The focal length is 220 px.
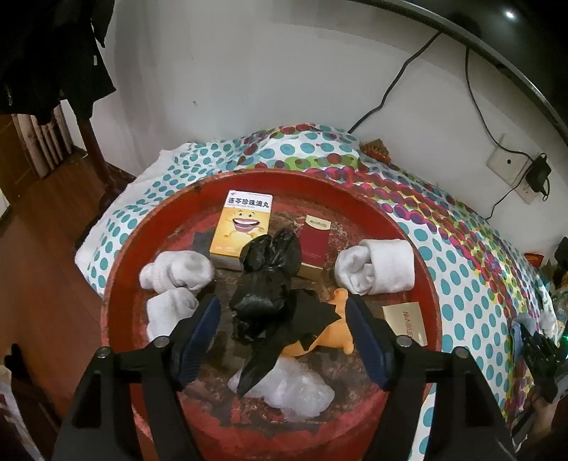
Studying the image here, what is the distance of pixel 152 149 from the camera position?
75.9 cm

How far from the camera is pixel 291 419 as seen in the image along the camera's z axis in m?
0.120

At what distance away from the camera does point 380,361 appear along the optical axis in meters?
0.063

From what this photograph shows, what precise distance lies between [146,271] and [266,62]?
0.461 meters

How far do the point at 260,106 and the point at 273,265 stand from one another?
17.66 inches

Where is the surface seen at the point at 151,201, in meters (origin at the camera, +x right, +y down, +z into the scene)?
(-0.307, -0.093, 0.441)

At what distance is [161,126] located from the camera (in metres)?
0.632

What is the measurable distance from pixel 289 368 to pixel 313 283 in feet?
0.328

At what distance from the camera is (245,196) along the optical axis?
0.782 feet

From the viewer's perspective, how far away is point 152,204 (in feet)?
1.354

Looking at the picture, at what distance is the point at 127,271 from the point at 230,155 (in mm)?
418

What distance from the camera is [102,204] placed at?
30.72 inches

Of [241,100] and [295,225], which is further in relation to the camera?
[241,100]

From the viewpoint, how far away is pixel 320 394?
12.8 cm

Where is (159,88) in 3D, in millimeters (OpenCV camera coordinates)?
(-405, -502, 504)

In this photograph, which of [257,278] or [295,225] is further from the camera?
[295,225]

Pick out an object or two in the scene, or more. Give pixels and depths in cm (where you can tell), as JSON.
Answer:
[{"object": "clear plastic bag", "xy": [298, 387]}, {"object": "red box", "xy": [314, 238], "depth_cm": 21.9}, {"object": "knotted black plastic bag", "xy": [266, 294], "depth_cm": 11.5}, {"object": "yellow medicine box", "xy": [241, 227], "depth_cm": 21.4}, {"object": "round red tray", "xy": [117, 284], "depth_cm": 15.8}, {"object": "orange toy", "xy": [330, 337], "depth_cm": 15.3}]

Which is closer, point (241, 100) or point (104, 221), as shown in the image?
point (104, 221)
